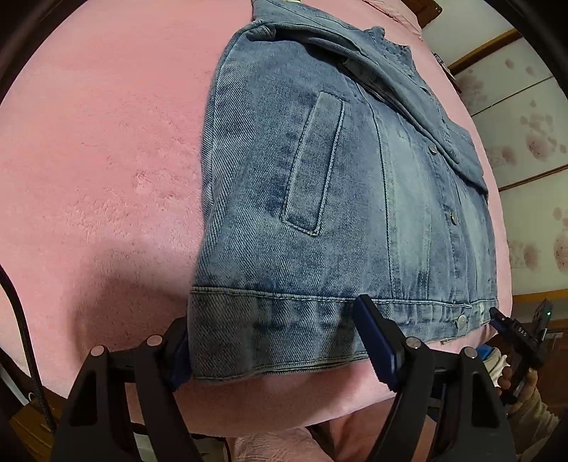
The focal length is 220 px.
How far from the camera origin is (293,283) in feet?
0.35

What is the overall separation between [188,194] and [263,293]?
62 mm

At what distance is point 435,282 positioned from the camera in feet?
0.52

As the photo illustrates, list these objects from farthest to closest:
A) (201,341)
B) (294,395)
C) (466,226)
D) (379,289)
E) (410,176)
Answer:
(466,226)
(410,176)
(379,289)
(294,395)
(201,341)

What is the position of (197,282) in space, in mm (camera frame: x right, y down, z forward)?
(-36, 18, 87)

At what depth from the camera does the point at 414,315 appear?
0.464ft

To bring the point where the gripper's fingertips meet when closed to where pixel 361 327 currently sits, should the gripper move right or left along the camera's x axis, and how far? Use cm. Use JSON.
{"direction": "right", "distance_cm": 3.9}

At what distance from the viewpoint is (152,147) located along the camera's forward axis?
0.10m

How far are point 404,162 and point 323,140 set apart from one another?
92mm

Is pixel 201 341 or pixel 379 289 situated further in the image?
pixel 379 289

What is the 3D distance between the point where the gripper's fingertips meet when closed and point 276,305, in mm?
30

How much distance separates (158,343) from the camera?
6.7cm

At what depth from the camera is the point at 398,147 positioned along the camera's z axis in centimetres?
17.5

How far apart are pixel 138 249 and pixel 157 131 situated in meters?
0.07

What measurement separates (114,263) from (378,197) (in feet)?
0.56

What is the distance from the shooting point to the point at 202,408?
0.265 feet

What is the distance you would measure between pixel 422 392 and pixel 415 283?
0.408 ft

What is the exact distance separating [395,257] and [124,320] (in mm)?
170

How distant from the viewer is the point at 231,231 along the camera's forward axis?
0.10m

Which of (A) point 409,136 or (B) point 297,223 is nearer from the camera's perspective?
(B) point 297,223

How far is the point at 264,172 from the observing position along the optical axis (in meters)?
0.12

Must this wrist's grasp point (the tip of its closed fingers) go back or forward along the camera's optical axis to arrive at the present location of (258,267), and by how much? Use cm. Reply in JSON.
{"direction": "back", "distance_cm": 3.0}

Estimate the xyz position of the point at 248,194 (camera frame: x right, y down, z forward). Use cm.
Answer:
(-1.7, -2.4, 10.9)

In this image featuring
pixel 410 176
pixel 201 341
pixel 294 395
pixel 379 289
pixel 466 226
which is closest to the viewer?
pixel 201 341

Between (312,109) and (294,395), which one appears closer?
(294,395)

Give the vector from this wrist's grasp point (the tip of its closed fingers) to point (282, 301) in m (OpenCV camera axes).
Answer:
(0.001, -0.006, -0.028)

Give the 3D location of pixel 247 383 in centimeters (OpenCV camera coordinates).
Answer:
(-1.7, 7.2, 9.3)
